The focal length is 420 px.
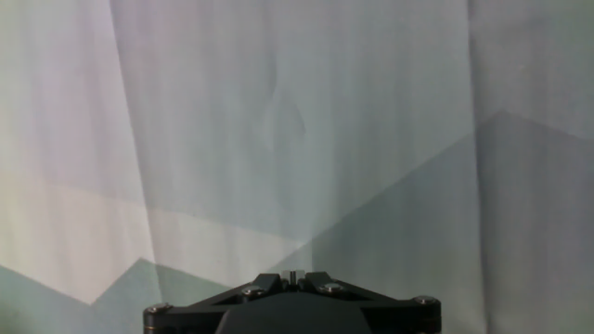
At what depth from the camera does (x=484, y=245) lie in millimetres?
266

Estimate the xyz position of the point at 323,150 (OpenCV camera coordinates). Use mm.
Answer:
(15, -8, 266)

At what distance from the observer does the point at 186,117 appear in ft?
0.886

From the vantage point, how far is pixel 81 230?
0.287m

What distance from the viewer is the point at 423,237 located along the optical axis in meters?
0.269

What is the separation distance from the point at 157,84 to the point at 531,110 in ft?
0.758

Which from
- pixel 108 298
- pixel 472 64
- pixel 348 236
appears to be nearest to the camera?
pixel 472 64

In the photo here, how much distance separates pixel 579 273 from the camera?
0.866 ft

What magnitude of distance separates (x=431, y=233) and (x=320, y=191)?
2.96 inches

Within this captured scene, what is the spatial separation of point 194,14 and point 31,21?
107mm

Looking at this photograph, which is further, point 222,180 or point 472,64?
point 222,180

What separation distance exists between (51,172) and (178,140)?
9.1cm

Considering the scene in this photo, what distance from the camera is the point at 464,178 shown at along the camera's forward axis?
261mm

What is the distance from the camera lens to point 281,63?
0.853 ft

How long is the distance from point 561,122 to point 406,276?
0.433 feet

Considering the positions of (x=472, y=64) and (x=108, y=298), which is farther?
(x=108, y=298)

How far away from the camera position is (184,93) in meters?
0.268

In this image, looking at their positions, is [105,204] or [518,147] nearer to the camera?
[518,147]

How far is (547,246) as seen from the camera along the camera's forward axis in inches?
10.36

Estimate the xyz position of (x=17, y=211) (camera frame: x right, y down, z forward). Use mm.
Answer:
(-194, 33, 288)

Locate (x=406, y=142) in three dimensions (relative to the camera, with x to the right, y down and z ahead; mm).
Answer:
(66, -13, 261)

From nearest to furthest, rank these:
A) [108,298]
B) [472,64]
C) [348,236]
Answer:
[472,64], [348,236], [108,298]

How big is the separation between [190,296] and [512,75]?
25.0cm
